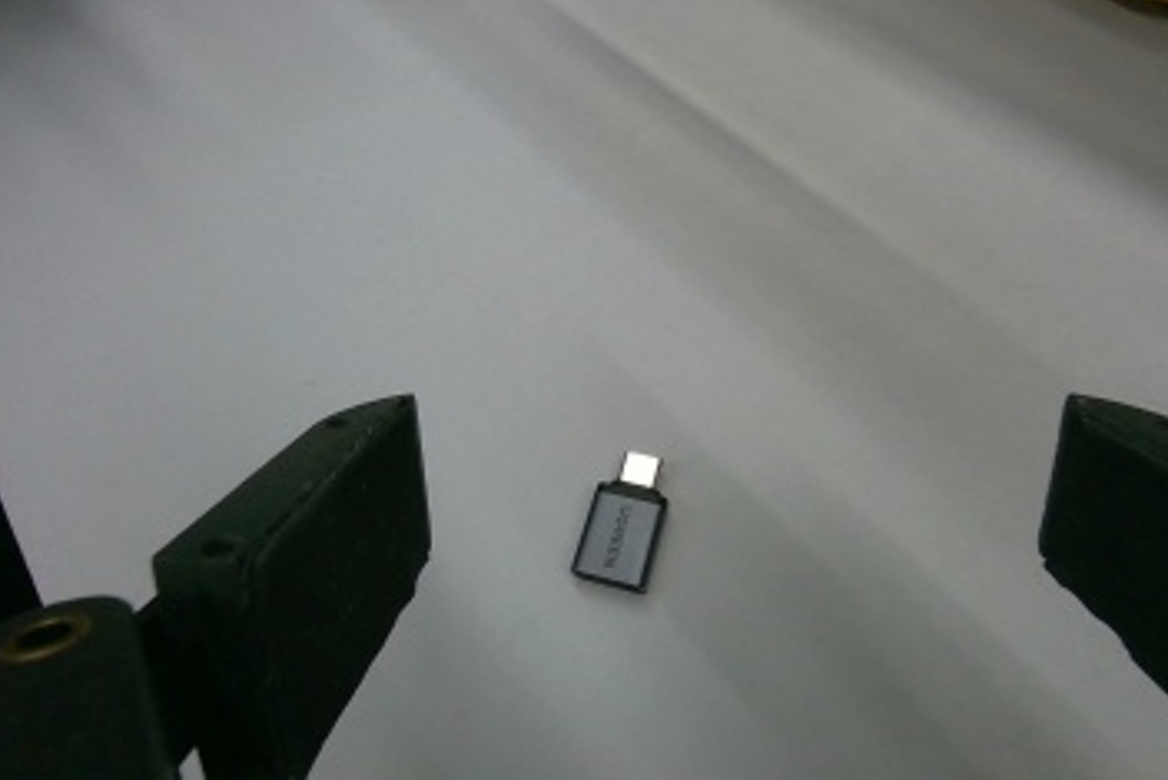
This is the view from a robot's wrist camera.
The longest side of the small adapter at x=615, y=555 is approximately 26 mm.
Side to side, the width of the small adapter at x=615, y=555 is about 13 mm.
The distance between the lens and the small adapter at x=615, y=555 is 136 mm.
